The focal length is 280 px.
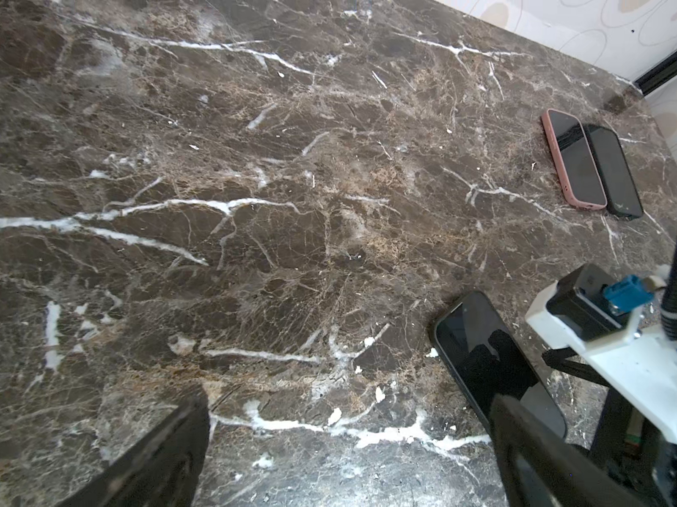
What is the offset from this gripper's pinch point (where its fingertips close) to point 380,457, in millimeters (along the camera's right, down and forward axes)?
(29, 93, 119)

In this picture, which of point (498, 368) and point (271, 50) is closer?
point (498, 368)

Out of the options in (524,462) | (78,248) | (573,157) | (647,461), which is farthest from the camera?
(573,157)

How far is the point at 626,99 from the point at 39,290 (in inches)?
34.80

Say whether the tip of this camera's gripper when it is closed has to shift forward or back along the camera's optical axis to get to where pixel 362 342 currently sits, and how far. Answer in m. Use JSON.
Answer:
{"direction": "forward", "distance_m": 0.142}

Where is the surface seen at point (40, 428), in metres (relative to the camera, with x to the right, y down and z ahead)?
(-0.168, 0.093, 0.168)

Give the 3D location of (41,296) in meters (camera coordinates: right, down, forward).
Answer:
(-0.186, 0.026, 0.187)

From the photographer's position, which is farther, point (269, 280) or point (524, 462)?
point (269, 280)

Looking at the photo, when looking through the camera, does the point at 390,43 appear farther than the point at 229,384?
Yes

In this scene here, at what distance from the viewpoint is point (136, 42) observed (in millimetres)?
261

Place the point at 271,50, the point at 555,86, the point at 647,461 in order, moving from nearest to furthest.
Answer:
the point at 647,461, the point at 271,50, the point at 555,86

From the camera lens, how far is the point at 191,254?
0.220 meters

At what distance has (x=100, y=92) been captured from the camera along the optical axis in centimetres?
23.8

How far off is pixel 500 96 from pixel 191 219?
439mm

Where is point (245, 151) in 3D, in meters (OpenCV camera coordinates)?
(-0.083, -0.085, 0.259)

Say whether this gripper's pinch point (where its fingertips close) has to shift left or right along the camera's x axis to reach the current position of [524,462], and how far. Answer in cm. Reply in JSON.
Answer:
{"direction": "right", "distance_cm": 4.9}

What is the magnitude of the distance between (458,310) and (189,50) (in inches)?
13.48

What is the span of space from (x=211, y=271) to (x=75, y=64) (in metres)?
0.195

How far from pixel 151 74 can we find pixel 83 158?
92mm

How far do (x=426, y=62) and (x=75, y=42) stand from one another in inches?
14.53

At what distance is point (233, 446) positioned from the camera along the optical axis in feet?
0.624

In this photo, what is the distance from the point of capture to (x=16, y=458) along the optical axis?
0.162 m

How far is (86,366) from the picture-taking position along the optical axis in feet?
0.598

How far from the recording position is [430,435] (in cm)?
22.8

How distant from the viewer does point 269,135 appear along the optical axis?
27.1 cm

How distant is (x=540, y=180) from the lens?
373mm

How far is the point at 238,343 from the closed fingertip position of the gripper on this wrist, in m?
0.139
